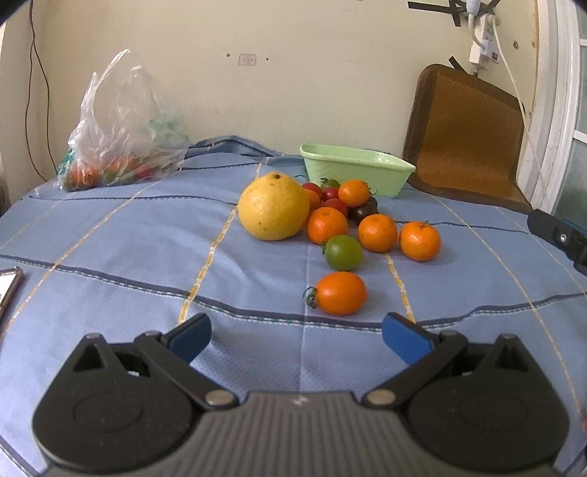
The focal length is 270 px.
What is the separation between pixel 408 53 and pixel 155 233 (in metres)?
0.577

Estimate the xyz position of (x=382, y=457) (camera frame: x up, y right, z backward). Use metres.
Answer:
(-0.039, 0.016, -0.040)

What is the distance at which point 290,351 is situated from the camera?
0.506ft

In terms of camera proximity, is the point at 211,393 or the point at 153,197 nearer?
the point at 211,393

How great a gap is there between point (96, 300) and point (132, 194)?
0.225 metres

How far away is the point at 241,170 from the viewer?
0.440 metres

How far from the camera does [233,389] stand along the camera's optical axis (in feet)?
0.422

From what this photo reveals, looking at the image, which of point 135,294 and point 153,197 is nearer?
point 135,294

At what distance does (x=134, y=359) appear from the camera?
0.258ft

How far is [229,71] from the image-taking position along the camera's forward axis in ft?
1.445

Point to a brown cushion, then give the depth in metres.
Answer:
(466, 132), 0.505 metres

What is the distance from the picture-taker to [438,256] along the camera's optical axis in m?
0.256

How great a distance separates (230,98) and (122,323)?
1.569ft

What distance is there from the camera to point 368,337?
16.6 cm

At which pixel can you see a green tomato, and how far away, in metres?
[343, 252], 0.214 metres

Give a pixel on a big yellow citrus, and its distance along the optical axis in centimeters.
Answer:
(273, 207), 23.0 centimeters

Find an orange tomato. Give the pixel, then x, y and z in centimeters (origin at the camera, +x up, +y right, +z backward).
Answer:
[340, 292], at (-2.6, 2.6, -17.2)

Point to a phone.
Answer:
(9, 288)

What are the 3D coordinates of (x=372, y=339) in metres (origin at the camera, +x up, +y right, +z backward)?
(-0.056, 0.046, -0.165)

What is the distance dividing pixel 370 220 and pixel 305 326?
0.125 m

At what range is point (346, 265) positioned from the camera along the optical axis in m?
0.217

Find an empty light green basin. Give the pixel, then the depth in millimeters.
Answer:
(356, 167), 359 millimeters

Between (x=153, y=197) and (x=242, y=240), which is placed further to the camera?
(x=153, y=197)
